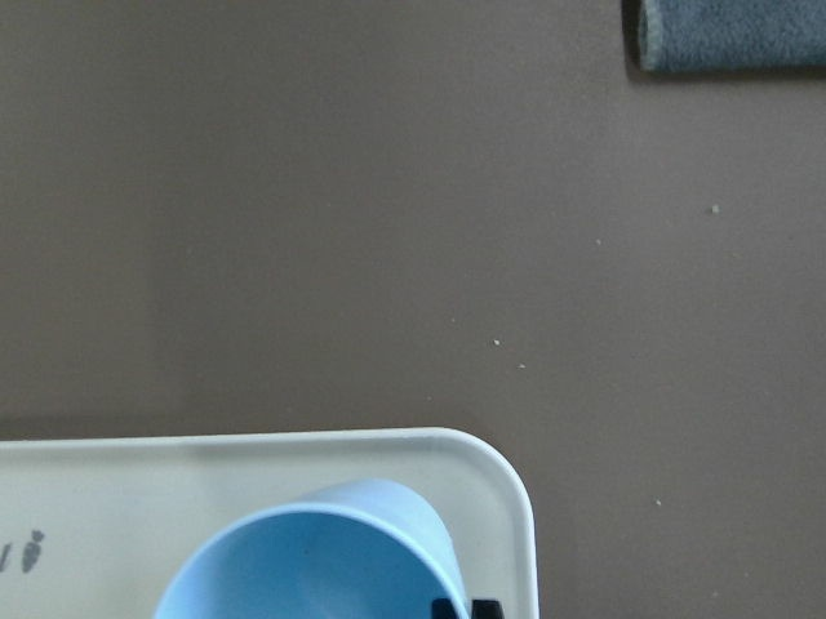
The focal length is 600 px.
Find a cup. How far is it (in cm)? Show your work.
Location: (359, 548)
Opposite edges: (199, 549), (452, 549)
Span in the image = 452 − 199 = 253 px
True span ≈ 8.6 cm
Distance = focal length × true span / span in the image = 600 × 8.6 / 253 = 20.4 cm
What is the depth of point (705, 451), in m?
0.219
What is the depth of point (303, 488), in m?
0.227
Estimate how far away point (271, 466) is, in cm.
22.9
